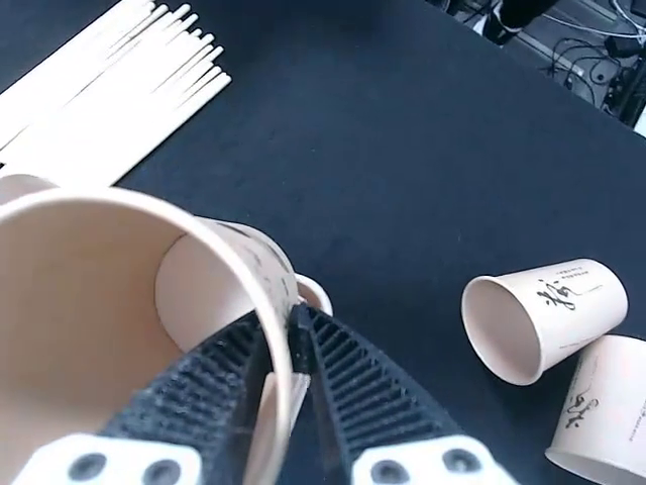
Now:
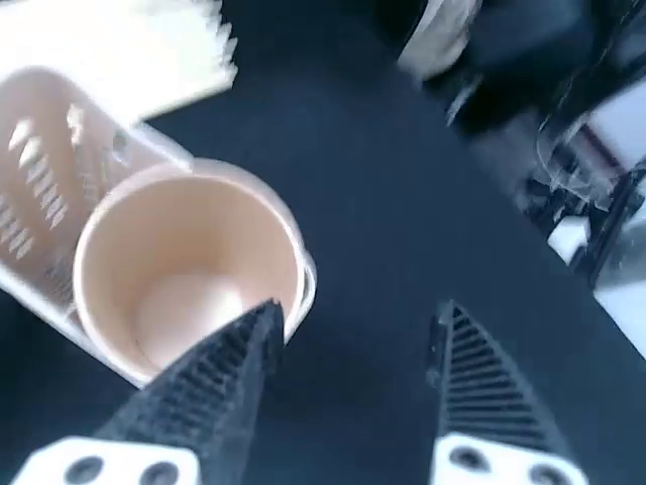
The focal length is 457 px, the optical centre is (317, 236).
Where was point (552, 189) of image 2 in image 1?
[642, 42]
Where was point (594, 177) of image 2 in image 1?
out of view
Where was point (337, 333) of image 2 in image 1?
[404, 302]
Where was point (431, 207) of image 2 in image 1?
[480, 137]
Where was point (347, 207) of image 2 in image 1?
[385, 167]
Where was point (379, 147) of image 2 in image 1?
[405, 88]
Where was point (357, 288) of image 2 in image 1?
[415, 250]
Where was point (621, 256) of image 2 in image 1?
out of view
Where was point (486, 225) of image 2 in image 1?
[550, 137]
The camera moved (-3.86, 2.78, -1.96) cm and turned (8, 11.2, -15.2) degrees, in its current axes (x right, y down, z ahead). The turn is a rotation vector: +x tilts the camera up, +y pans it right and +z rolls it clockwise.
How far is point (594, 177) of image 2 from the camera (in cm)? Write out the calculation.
Match in image 1: out of view, so can't triangulate
Depth ≈ 149.0 cm
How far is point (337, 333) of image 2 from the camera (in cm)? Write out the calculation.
Match in image 1: (404, 302)
Lens distortion: small
Without the rotation = (404, 302) rotated by (-8, -11.2, 15.2) degrees = (287, 376)
Parallax in x = 287 - 337 = -50 px
Pixels from centre = 287 - 317 = -30 px
Depth = (focal length · move right - pixels from centre · move ahead) / parallax = (457 · (-3.86) - (-30) · (-1.96)) / (-50) = (-1764.02 - 58.8) / (-50) = -1822.82 / (-50) = 36.5 cm
